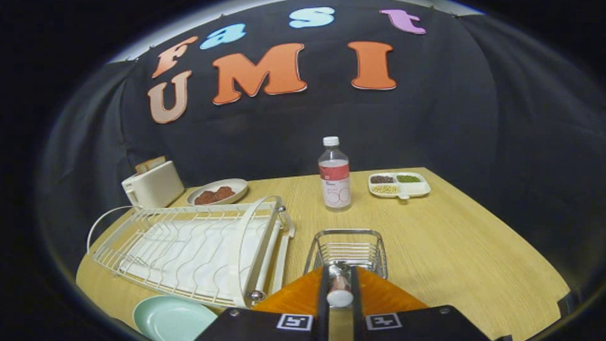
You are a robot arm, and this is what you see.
What's the as-the-crow-flies distance from the white dish rack located at [194, 250] to the red label located at [335, 174]?
1. 2.7 inches 2. 12.8 inches 3. 5.9 inches
Answer: 2
How far from the camera would you say the white dish rack located at [194, 250] is?
1. 6.0 inches 2. 13.2 inches 3. 8.9 inches 4. 19.7 inches
Answer: 2
Depth of pixel [170, 229] from the viewer?
1. 4.8 inches 2. 16.7 inches 3. 2.6 inches 4. 8.9 inches
Answer: 2
Range to the red label located at [335, 174]?
1. 9.9 inches 2. 15.5 inches
Answer: 2
Tell me the distance between pixel [400, 260] and pixel [314, 99].
1. 10.7 inches 2. 21.9 inches
Answer: 2
Camera-to-pixel [426, 320] range?
1. 1.9 inches 2. 3.4 inches
Answer: 1
Looking at this photo, what's the depth of pixel [160, 149]?
1. 29.6 inches 2. 20.4 inches
Answer: 1
how far away is pixel [187, 312] from the camera in this shot
1. 7.3 inches 2. 11.4 inches
Answer: 1
